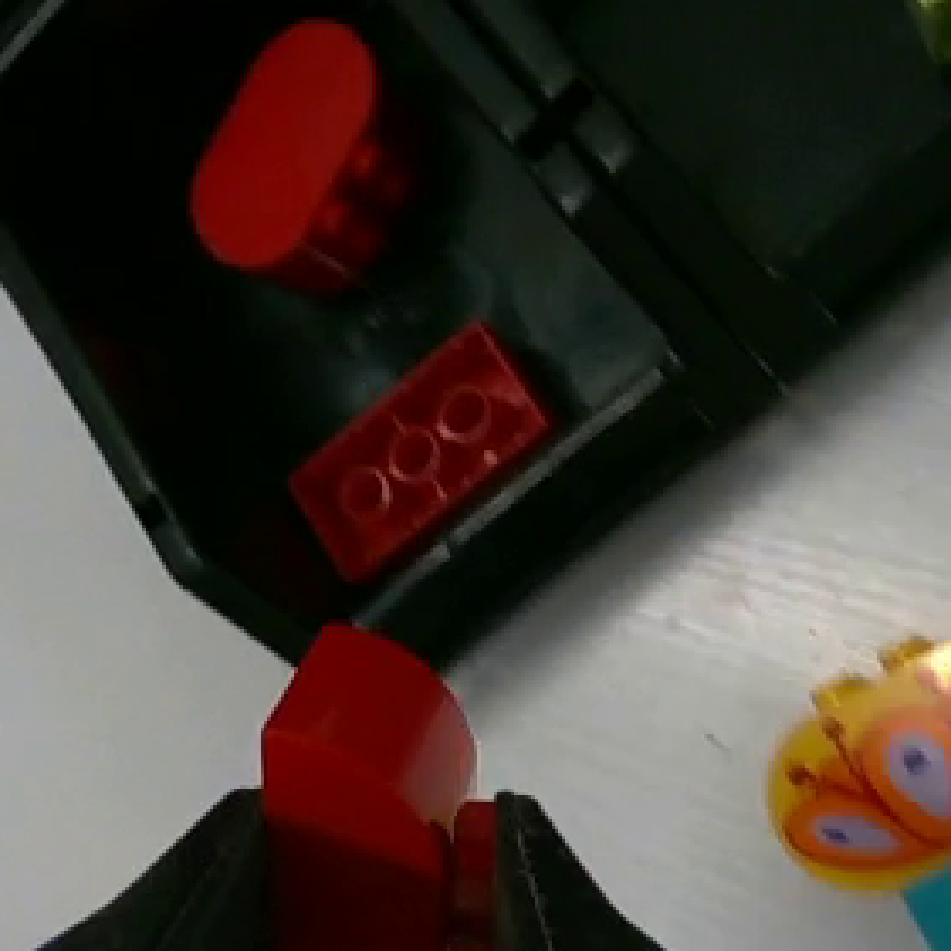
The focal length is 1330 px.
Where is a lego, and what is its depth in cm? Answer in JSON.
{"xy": [458, 421], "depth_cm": 31.7}
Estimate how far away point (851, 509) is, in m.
0.30
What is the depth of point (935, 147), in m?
0.25
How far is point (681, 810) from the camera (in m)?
0.31
